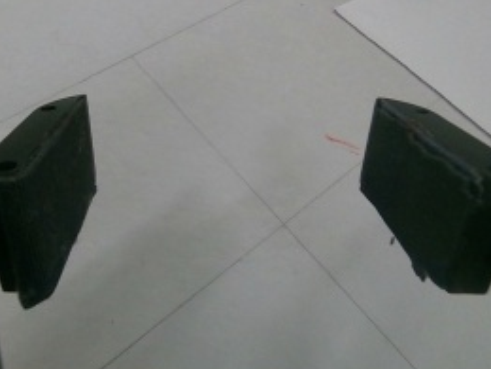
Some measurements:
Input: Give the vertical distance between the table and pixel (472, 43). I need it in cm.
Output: 0.0 centimetres
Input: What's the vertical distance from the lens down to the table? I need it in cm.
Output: 12.3 centimetres
